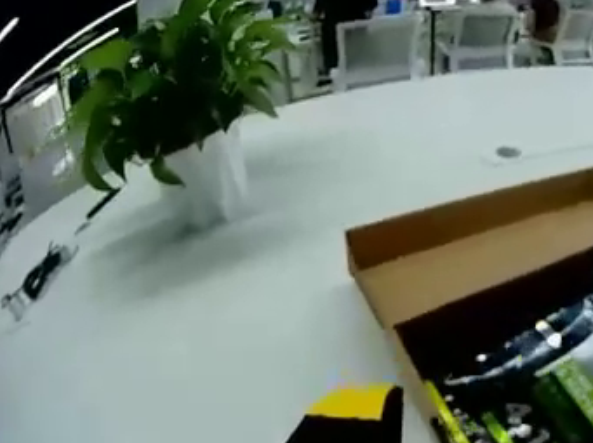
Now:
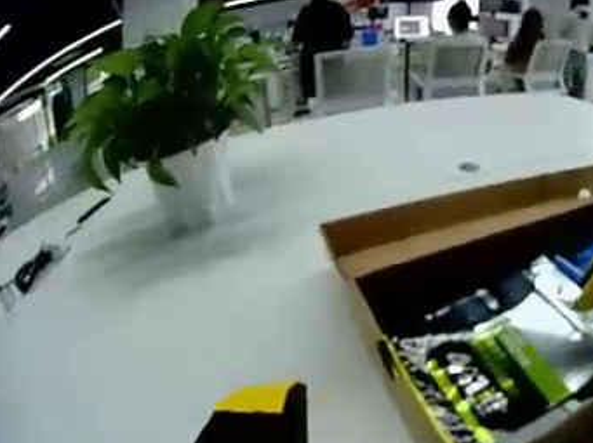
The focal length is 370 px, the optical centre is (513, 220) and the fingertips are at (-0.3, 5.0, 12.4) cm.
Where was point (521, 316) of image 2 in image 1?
[586, 355]
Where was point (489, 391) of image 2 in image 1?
out of view
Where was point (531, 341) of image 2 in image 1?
out of view
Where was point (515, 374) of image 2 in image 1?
[580, 425]
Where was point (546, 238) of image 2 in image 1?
out of view
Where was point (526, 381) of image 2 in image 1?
[592, 433]
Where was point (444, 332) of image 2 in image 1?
[500, 377]
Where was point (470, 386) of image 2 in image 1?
[531, 441]
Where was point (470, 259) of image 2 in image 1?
[528, 290]
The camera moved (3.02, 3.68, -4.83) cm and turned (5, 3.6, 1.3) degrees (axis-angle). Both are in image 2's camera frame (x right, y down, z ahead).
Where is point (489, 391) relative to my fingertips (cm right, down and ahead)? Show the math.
In image 1: out of view, so can't triangulate
Estimated depth ~ 22.5 cm
Right of the camera ~ -1.6 cm
Down from the camera ~ 11.3 cm
From the fingertips = (right, down, depth) - fingertips = (-1.6, 11.3, 22.5) - (-0.3, 5.0, 12.4) = (-1.3, 6.3, 10.1) cm
Would closing now pinch that exact spot? no
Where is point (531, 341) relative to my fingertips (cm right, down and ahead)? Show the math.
In image 1: out of view, so can't triangulate
Estimated depth ~ 25.8 cm
Right of the camera ~ 1.3 cm
Down from the camera ~ 8.8 cm
From the fingertips = (right, down, depth) - fingertips = (1.3, 8.8, 25.8) - (-0.3, 5.0, 12.4) = (1.6, 3.8, 13.4) cm
Would closing now pinch that exact spot? no
